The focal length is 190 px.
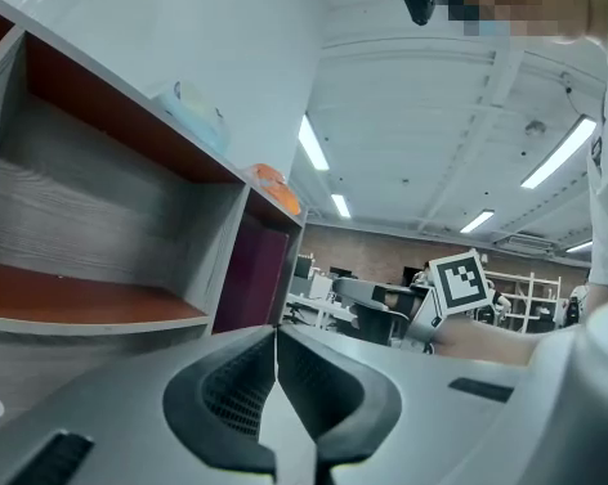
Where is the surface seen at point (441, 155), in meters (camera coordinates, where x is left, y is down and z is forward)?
(-1.910, -1.147, 2.270)

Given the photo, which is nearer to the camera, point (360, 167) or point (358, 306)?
point (358, 306)

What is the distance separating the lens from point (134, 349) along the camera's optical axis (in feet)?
0.809

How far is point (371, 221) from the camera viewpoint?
17.224ft

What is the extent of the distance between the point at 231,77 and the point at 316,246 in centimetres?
531.1

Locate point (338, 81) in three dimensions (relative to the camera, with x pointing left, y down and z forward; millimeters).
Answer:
(-389, -1599, 1587)

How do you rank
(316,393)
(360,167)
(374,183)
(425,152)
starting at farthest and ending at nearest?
1. (374,183)
2. (360,167)
3. (425,152)
4. (316,393)

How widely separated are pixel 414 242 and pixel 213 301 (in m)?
5.769

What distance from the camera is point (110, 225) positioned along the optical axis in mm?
196

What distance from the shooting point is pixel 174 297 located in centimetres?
26.7

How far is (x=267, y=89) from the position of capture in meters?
0.461

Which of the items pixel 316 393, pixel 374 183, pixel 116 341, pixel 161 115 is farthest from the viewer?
pixel 374 183

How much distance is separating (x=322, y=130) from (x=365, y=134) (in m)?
0.565

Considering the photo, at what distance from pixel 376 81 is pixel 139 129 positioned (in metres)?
2.154

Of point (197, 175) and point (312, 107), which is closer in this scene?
point (197, 175)

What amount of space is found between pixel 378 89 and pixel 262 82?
1796mm

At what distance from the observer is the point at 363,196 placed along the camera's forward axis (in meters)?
4.045

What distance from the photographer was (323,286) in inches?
107.27

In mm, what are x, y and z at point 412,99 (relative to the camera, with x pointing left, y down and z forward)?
(-1162, -1423, 1590)

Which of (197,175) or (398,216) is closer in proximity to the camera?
(197,175)

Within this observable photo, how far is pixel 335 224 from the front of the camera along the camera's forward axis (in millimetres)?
5484

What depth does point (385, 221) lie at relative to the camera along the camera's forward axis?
196.76 inches

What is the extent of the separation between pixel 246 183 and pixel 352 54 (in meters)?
1.919
